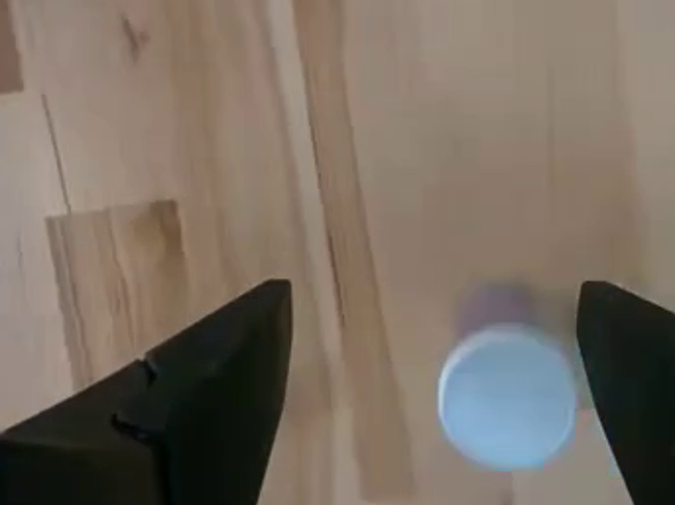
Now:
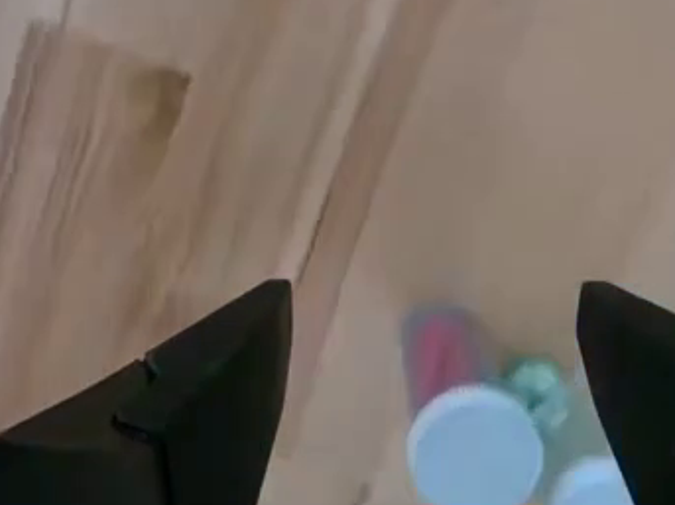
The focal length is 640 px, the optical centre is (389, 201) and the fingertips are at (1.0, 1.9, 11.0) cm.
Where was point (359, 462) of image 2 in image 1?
[494, 480]
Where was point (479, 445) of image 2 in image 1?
[504, 385]
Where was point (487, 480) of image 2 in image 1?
[521, 421]
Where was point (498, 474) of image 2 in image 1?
[533, 413]
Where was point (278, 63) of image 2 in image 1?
[234, 155]
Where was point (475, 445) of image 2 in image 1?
[501, 386]
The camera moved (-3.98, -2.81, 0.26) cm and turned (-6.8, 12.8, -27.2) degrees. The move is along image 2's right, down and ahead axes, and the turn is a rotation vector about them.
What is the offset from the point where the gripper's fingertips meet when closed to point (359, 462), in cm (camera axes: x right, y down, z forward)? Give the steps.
Match in image 1: (494, 480)
Lens distortion: small
Without the rotation = (494, 480) rotated by (6.8, -12.8, 27.2) degrees = (237, 382)
Shift in x = 237 - 359 = -122 px
Pixels from centre = 237 - 389 = -152 px
Depth = (focal length × move right - pixels from centre × move ahead) / shift = (640 × (-3.98) - (-152) × 0.26) / (-122) = (-2547.2 - (-39.52)) / (-122) = -2507.68 / (-122) = 20.6 cm
Right of the camera = (x - centre x) × depth / focal length = (359 - 389) × 20.6 / 640 = -1.0 cm
Down from the camera = (y - centre y) × depth / focal length = (462 - 201) × 20.6 / 640 = 8.4 cm
Offset = (right, down, depth) - fingertips = (-1.0, 8.4, 20.6) - (1.0, 1.9, 11.0) = (-2.0, 6.5, 9.6) cm
If I closed now, would that point be between the fingertips? no
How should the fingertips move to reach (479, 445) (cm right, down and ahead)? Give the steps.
Match in image 1: (504, 385)
Lens distortion: small
Without the rotation = (504, 385) rotated by (6.8, -12.8, 27.2) degrees = (287, 305)
Shift in x = 287 - 479 = -192 px
Pixels from centre = 287 - 389 = -102 px
Depth = (focal length × move right - pixels from centre × move ahead) / shift = (640 × (-3.98) - (-102) × 0.26) / (-192) = (-2547.2 - (-26.52)) / (-192) = -2520.68 / (-192) = 13.1 cm
Right of the camera = (x - centre x) × depth / focal length = (479 - 389) × 13.1 / 640 = 1.8 cm
Down from the camera = (y - centre y) × depth / focal length = (445 - 201) × 13.1 / 640 = 5.0 cm
Offset = (right, down, depth) - fingertips = (1.8, 5.0, 13.1) - (1.0, 1.9, 11.0) = (0.8, 3.1, 2.1) cm
If I closed now, would that point be between the fingertips? no
